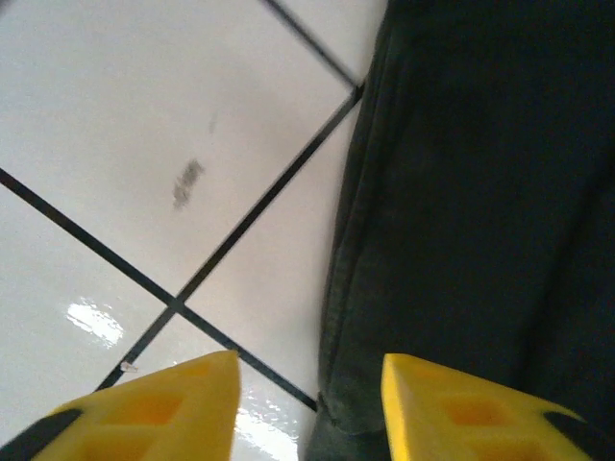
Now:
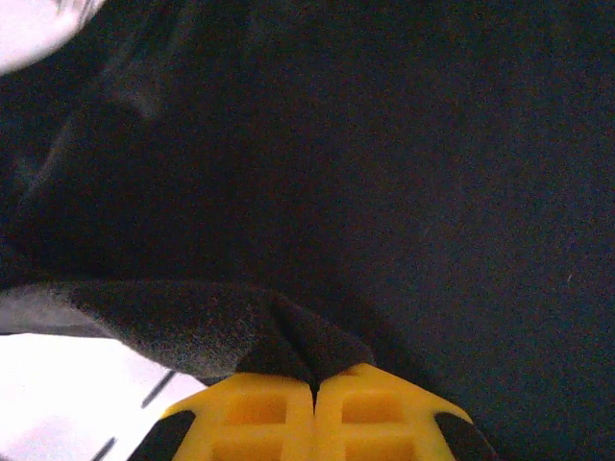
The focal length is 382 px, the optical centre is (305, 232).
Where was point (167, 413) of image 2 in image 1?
on the gripper
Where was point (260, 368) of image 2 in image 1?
on the gripper
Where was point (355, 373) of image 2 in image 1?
on the gripper
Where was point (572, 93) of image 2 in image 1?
out of view
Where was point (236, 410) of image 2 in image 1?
on the gripper
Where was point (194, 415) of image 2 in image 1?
on the gripper
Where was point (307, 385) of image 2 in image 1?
on the gripper
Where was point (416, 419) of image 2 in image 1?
on the gripper
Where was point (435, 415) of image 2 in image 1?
on the gripper
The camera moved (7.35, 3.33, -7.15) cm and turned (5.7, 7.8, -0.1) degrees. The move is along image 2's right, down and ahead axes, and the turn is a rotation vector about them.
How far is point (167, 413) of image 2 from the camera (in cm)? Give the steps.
Match in image 1: it moves with the camera, so can't triangulate
Depth ≈ 6.3 cm
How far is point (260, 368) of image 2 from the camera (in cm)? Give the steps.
Match in image 1: it moves with the camera, so can't triangulate
Depth ≈ 8.0 cm
